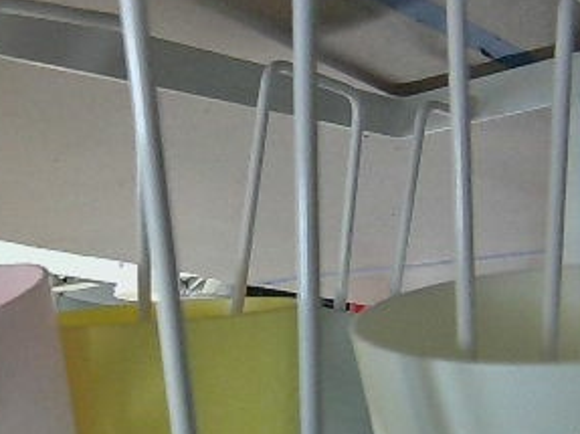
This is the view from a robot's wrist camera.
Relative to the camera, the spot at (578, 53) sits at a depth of 11.6 in.
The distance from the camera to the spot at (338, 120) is 12.5 in.
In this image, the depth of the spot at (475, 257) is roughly 25.1 in.
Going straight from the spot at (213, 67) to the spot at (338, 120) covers 2.4 in.
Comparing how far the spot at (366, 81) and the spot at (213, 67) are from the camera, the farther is the spot at (366, 81).
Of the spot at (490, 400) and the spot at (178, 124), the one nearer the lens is the spot at (490, 400).
